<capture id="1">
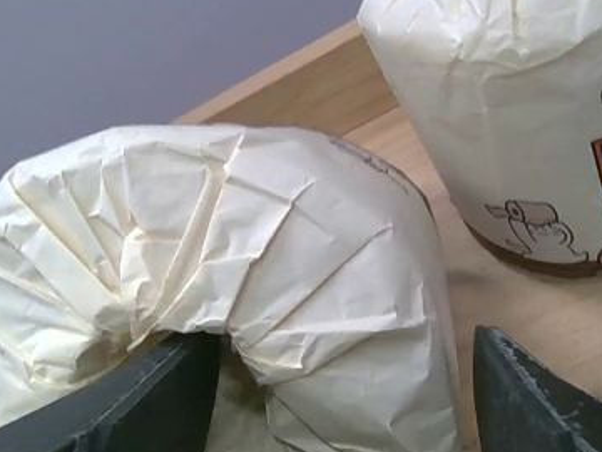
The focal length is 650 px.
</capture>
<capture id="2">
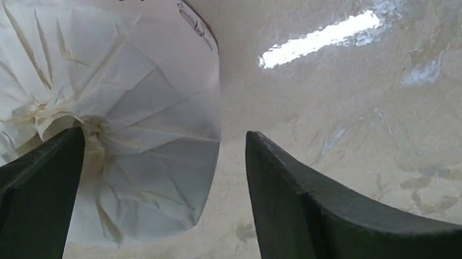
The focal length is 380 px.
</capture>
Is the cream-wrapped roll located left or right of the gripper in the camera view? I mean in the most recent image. Left.
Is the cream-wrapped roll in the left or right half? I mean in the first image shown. Right.
